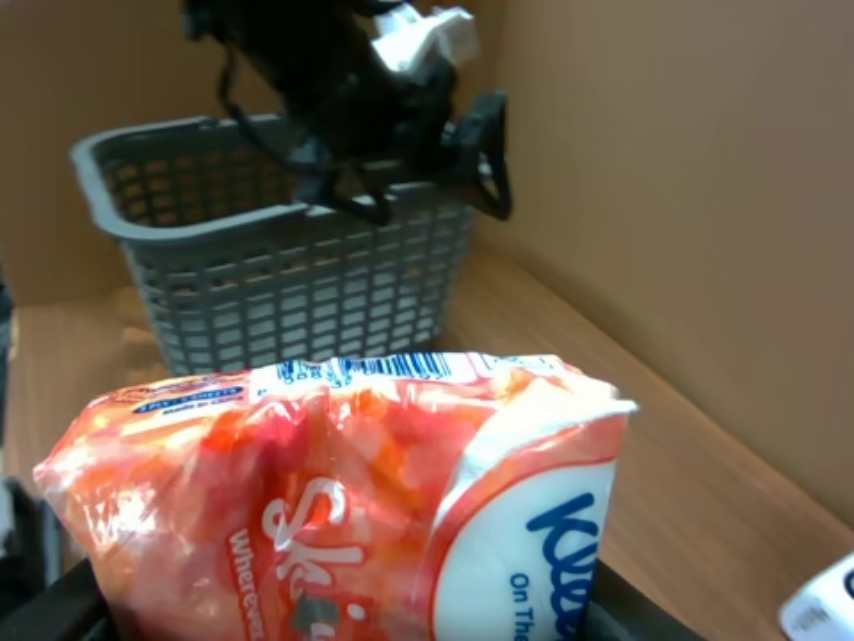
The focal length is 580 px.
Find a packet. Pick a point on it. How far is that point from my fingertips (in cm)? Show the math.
Where the fingertips would meet: at (345, 530), depth: about 9.5 cm
Packet: at (342, 499), depth: about 6.5 cm
Forward = object depth - fingertip depth = 6.5 - 9.5 = -3.0 cm
Right of the fingertips: about 0.0 cm
Down from the fingertips: about -1.4 cm
Distance = sqrt(forward^2 + right^2 + down^2) = sqrt((-3.0)^2 + 0.0^2 + (-1.4)^2) = 3.3 cm
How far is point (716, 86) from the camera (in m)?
0.62
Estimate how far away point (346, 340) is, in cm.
67.3
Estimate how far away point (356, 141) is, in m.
0.32
